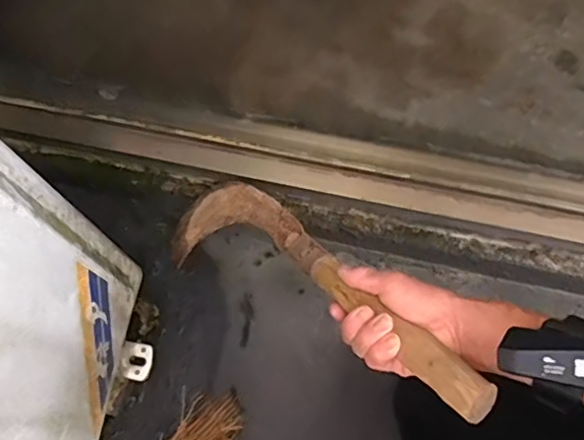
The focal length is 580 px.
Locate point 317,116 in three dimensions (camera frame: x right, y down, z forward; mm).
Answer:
(38, -156, 882)

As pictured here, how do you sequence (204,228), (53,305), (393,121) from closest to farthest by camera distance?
(53,305) → (204,228) → (393,121)

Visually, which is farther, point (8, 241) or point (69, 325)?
point (69, 325)

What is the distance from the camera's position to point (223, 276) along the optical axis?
30.09 inches

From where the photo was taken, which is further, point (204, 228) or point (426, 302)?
point (204, 228)

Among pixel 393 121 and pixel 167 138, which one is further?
pixel 393 121

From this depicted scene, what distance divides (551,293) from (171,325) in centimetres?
48.4

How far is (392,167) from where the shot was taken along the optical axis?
69.8 cm

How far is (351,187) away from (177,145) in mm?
221

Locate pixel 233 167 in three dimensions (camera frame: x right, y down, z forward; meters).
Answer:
(-0.073, -0.065, 0.723)

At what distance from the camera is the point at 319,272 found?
0.556 meters

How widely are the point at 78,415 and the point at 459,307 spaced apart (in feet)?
1.163

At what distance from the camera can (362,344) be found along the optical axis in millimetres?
488

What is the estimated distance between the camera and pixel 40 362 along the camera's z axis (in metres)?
0.454

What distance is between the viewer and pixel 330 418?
69.5 cm

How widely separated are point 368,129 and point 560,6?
37.7 centimetres

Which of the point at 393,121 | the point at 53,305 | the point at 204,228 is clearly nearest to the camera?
the point at 53,305

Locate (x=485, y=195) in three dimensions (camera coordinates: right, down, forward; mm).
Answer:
(227, -29, 687)

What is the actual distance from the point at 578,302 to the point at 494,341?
0.351 m

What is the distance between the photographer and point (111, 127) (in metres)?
0.732

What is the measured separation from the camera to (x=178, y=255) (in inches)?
27.71

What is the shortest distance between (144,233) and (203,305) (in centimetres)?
14.4

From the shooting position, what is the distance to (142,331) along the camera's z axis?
68.9cm
